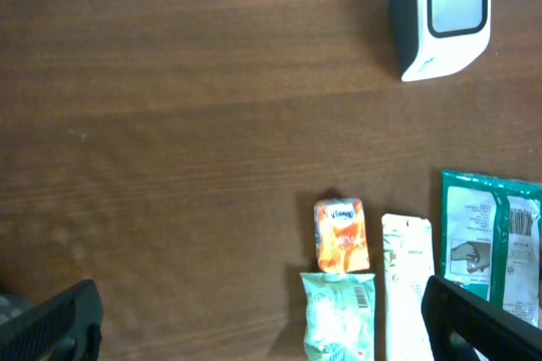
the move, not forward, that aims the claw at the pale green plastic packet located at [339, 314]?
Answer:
7.8 centimeters to the right; 19.8 centimeters down
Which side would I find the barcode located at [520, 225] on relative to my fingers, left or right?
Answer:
right
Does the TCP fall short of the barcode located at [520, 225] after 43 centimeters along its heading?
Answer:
no
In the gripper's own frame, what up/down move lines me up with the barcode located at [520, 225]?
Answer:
14.8 centimeters down
